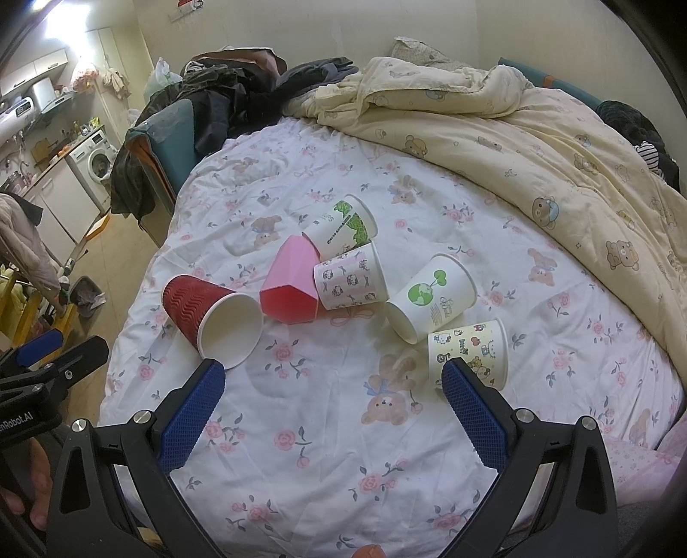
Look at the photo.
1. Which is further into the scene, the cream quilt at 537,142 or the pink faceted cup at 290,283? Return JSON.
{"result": "cream quilt"}
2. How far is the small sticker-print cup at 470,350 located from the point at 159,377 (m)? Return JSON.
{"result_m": 0.346}
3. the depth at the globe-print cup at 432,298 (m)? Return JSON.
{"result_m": 0.236}
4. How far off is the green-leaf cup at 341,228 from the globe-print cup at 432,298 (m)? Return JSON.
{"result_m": 0.145}
